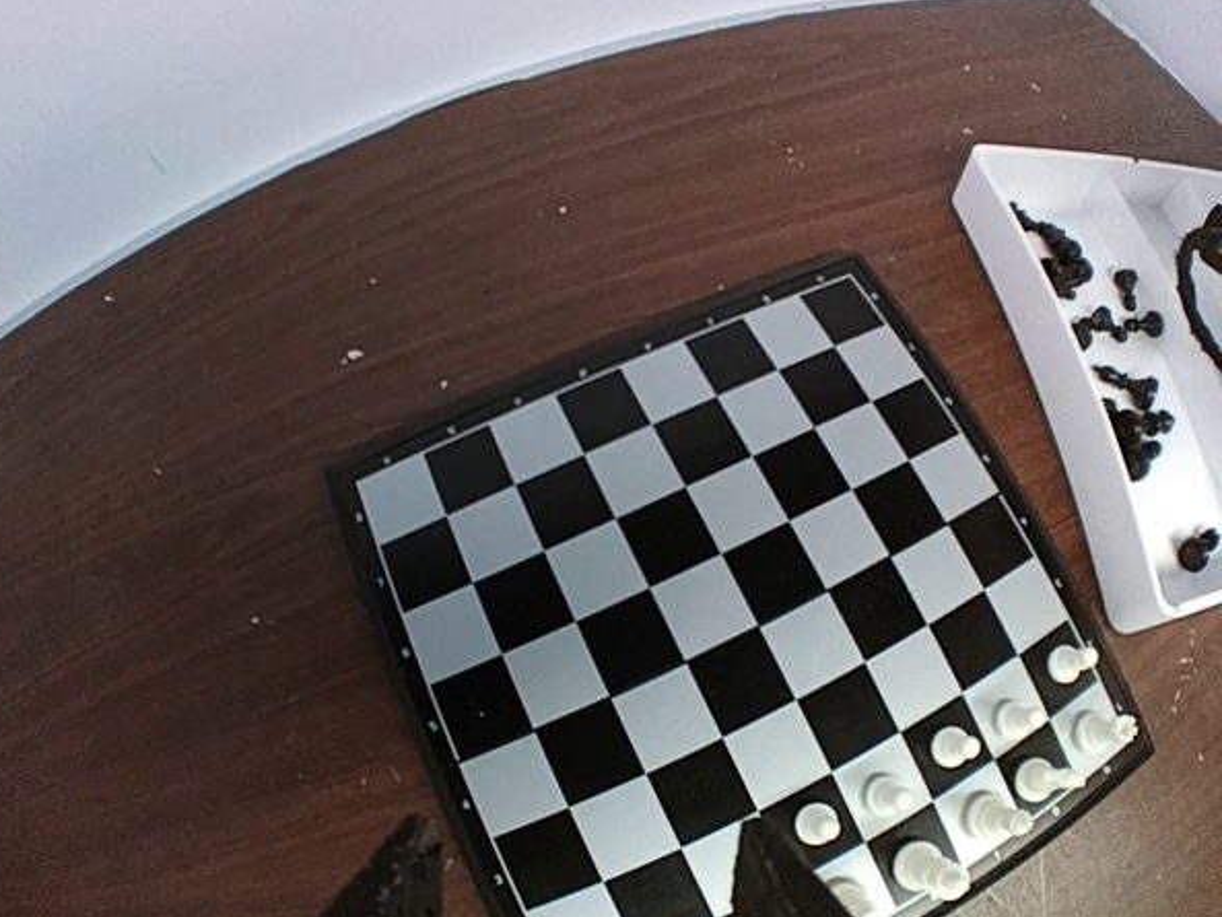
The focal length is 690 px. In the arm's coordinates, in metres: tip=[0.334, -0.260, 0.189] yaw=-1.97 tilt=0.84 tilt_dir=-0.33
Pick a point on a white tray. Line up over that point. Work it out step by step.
White tray: at (1136, 223)
Where the gripper would land: (620, 806)
Offset right in the image ≈ 0.313 m
Offset up in the image ≈ 0.279 m
Image right, in the arm's axes = (cos(yaw), sin(yaw)) = (cos(-1.97), sin(-1.97)) = (-0.389, -0.921)
Image up, in the arm's axes = (-sin(yaw), cos(yaw)) = (0.921, -0.389)
Move = offset right × image right + offset up × image up = 0.313 × (-0.389, -0.921) + 0.279 × (0.921, -0.389) = (0.135, -0.397) m
Target = tip + move = (0.334, -0.260) + (0.135, -0.397) = (0.469, -0.657) m
Distance to move = √(0.135² + (-0.397)²) = 0.419 m
Lined up before the move (within 0.02 m)? 0.419 ≥ 0.02, so no
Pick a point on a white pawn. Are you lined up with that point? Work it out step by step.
White pawn: at (922, 868)
Where the gripper would land: (620, 806)
Offset right in the image ≈ 0.112 m
Offset up in the image ≈ -0.032 m
Image right, in the arm's axes = (cos(yaw), sin(yaw)) = (cos(-1.97), sin(-1.97)) = (-0.389, -0.921)
Image up, in the arm's axes = (-sin(yaw), cos(yaw)) = (0.921, -0.389)
Move = offset right × image right + offset up × image up = 0.112 × (-0.389, -0.921) + (-0.032) × (0.921, -0.389) = (-0.073, -0.091) m
Target = tip + move = (0.334, -0.260) + (-0.073, -0.091) = (0.261, -0.351) m
Distance to move = √((-0.073)² + (-0.091)²) = 0.117 m
Lined up (within 0.02 m)? 0.117 ≥ 0.02, so no
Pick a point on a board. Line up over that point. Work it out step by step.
Board: at (693, 575)
Where the gripper would land: (620, 806)
Offset right in the image ≈ 0.029 m
Offset up in the image ≈ 0.088 m
Image right, in the arm's axes = (cos(yaw), sin(yaw)) = (cos(-1.97), sin(-1.97)) = (-0.389, -0.921)
Image up, in the arm's axes = (-sin(yaw), cos(yaw)) = (0.921, -0.389)
Move = offset right × image right + offset up × image up = 0.029 × (-0.389, -0.921) + 0.088 × (0.921, -0.389) = (0.070, -0.061) m
Target = tip + move = (0.334, -0.260) + (0.070, -0.061) = (0.404, -0.321) m
Distance to move = √(0.070² + (-0.061)²) = 0.093 m
Lined up before the move (within 0.02 m)? 0.093 ≥ 0.02, so no
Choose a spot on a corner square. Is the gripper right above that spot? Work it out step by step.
Corner square: at (468, 470)
Where the gripper would land: (620, 806)
Offset right in the image ≈ -0.064 m
Offset up in the image ≈ 0.136 m
Image right, in the arm's axes = (cos(yaw), sin(yaw)) = (cos(-1.97), sin(-1.97)) = (-0.389, -0.921)
Image up, in the arm's axes = (-sin(yaw), cos(yaw)) = (0.921, -0.389)
Move = offset right × image right + offset up × image up = -0.064 × (-0.389, -0.921) + 0.136 × (0.921, -0.389) = (0.150, 0.006) m
Target = tip + move = (0.334, -0.260) + (0.150, 0.006) = (0.484, -0.254) m
Distance to move = √(0.150² + 0.006²) = 0.150 m
Lined up (within 0.02 m)? 0.150 ≥ 0.02, so no
